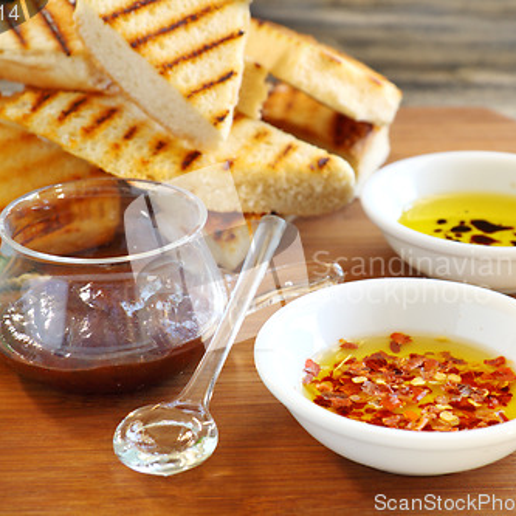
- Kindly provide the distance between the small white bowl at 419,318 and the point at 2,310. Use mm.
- 123 millimetres.
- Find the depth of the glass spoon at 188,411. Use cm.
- 36.3 centimetres.
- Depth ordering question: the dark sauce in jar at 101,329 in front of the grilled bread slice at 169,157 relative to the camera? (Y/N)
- Y.
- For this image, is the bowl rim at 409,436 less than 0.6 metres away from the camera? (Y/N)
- Y.
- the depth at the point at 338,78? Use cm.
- 51.2 centimetres.
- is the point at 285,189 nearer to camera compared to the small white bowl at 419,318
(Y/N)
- N.
